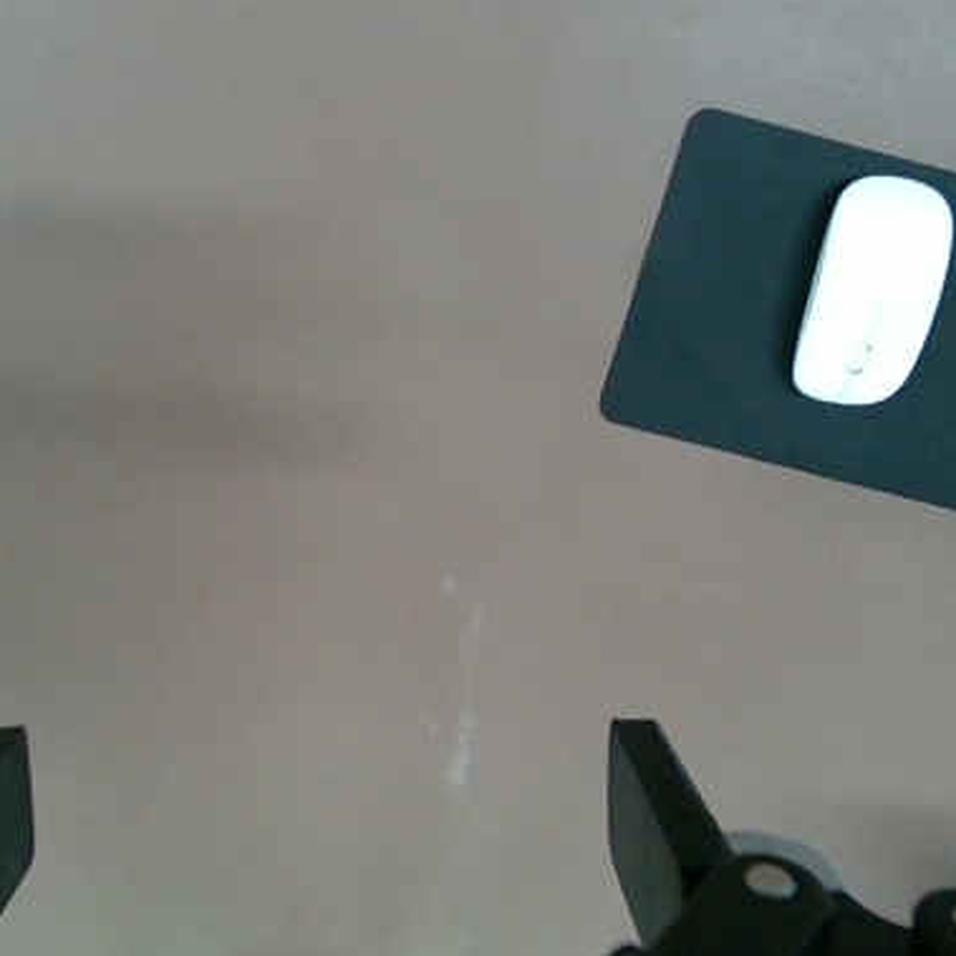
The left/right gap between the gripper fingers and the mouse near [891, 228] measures 24.4 cm to the right.
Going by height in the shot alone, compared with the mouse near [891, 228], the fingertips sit lower.
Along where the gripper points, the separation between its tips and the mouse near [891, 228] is 29.7 cm.
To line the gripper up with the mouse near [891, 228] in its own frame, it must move 10.3 cm up.
